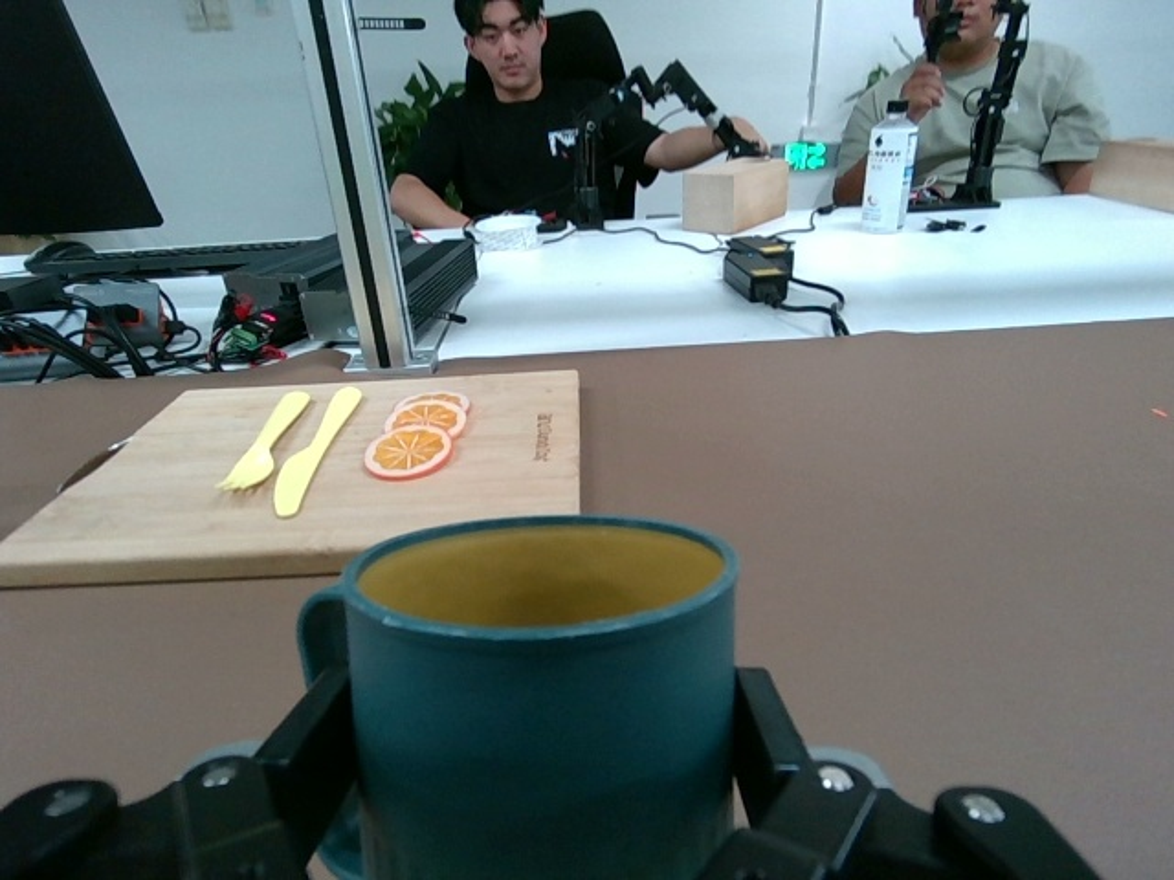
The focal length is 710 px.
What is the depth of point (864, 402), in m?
0.544
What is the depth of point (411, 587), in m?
0.150
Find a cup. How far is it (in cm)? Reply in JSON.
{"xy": [540, 660], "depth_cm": 10.4}
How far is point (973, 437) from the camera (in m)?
0.485
